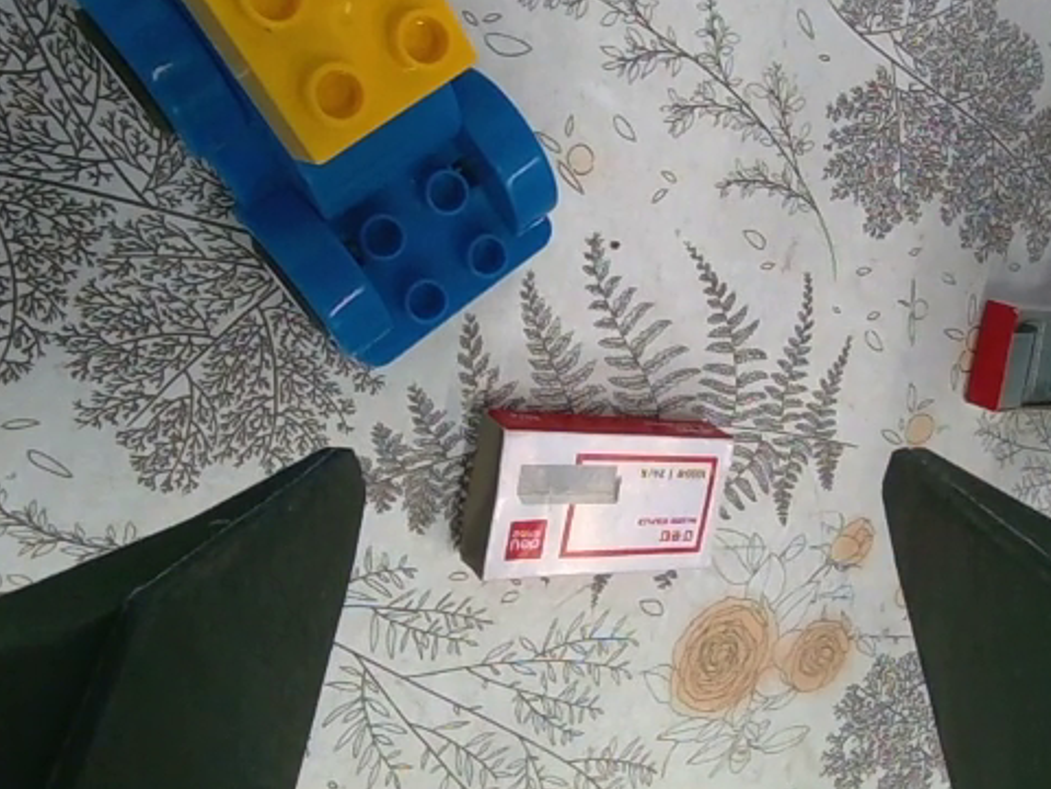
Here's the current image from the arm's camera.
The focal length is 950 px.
The real-world distance between the blue toy located at column 395, row 226 and the red-white box located at column 594, row 489 is approximately 3 inches.
